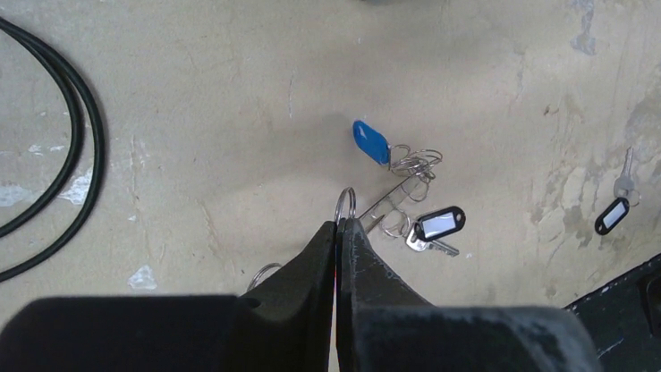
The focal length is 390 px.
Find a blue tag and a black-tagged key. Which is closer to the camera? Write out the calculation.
Blue tag: at (369, 139), depth: about 29.2 cm
Black-tagged key: at (609, 219), depth: about 38.8 cm
Depths: 29.2 < 38.8
Closer: blue tag
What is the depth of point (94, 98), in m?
0.23
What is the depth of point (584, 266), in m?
0.39
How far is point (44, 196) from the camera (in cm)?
22.8
